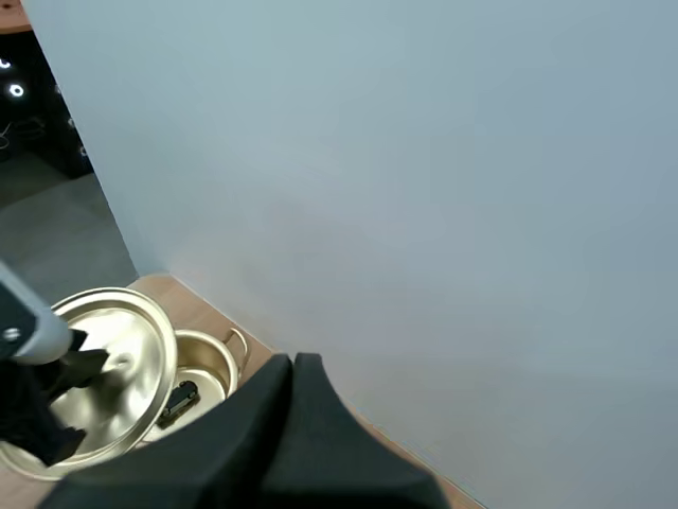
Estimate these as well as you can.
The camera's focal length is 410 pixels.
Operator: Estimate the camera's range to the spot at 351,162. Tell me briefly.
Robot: Somewhere near 34.8 cm.
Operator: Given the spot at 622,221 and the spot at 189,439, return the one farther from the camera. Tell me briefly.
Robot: It's the spot at 622,221.
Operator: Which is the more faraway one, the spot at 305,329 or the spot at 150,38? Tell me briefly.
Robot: The spot at 305,329 is further away.
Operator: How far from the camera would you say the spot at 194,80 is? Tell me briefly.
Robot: Around 41.1 cm.
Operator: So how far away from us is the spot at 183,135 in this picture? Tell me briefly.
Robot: 47.4 cm, roughly.
